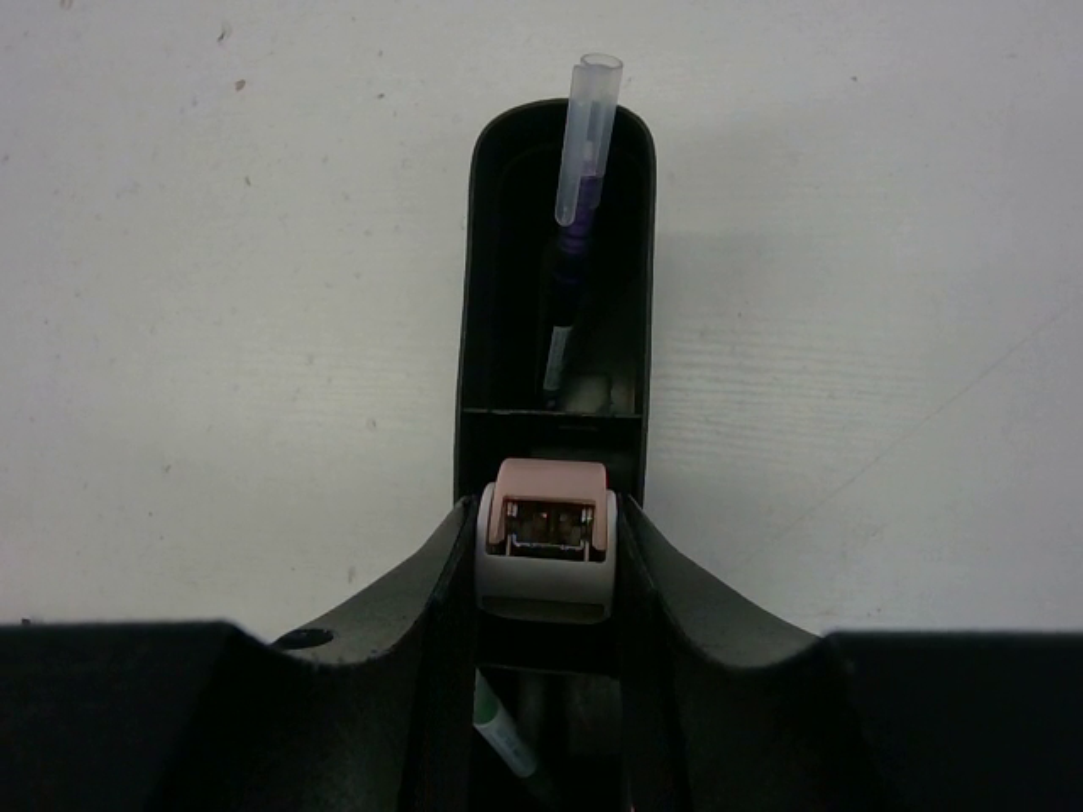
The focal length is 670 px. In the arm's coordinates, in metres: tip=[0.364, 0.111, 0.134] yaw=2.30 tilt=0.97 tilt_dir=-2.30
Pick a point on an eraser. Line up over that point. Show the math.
Eraser: at (545, 567)
Spot straight below the gripper: (548, 496)
Error right in the picture ≈ 0.004 m
Error up in the picture ≈ -0.013 m
Picture right, in the arm's axes = (cos(yaw), sin(yaw)) = (cos(2.30), sin(2.30)) = (-0.666, 0.746)
Picture up, in the arm's axes = (-sin(yaw), cos(yaw)) = (-0.746, -0.666)
Move = error right × picture right + error up × picture up = 0.004 × (-0.666, 0.746) + (-0.013) × (-0.746, -0.666) = (0.007, 0.012) m
Target = tip + move = (0.364, 0.111) + (0.007, 0.012) = (0.371, 0.123) m
Distance to move = √(0.007² + 0.012²) = 0.014 m
Already lined up (within 0.02 m)? 0.014 < 0.02, so yes
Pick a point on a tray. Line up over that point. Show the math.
Tray: at (479, 305)
Spot straight below the gripper: (548, 496)
Error right in the picture ≈ -0.025 m
Error up in the picture ≈ 0.052 m
Picture right, in the arm's axes = (cos(yaw), sin(yaw)) = (cos(2.30), sin(2.30)) = (-0.666, 0.746)
Picture up, in the arm's axes = (-sin(yaw), cos(yaw)) = (-0.746, -0.666)
Move = error right × picture right + error up × picture up = -0.025 × (-0.666, 0.746) + 0.052 × (-0.746, -0.666) = (-0.022, -0.053) m
Target = tip + move = (0.364, 0.111) + (-0.022, -0.053) = (0.342, 0.058) m
Distance to move = √((-0.022)² + (-0.053)²) = 0.057 m
Already lined up (within 0.02 m)? 0.057 ≥ 0.02, so no
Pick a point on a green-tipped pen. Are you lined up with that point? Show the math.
Green-tipped pen: at (503, 740)
Spot straight below the gripper: (548, 496)
Error right in the picture ≈ -0.023 m
Error up in the picture ≈ -0.072 m
Picture right, in the arm's axes = (cos(yaw), sin(yaw)) = (cos(2.30), sin(2.30)) = (-0.666, 0.746)
Picture up, in the arm's axes = (-sin(yaw), cos(yaw)) = (-0.746, -0.666)
Move = error right × picture right + error up × picture up = -0.023 × (-0.666, 0.746) + (-0.072) × (-0.746, -0.666) = (0.069, 0.031) m
Target = tip + move = (0.364, 0.111) + (0.069, 0.031) = (0.433, 0.142) m
Distance to move = √(0.069² + 0.031²) = 0.076 m
Lined up (within 0.02 m)? 0.076 ≥ 0.02, so no
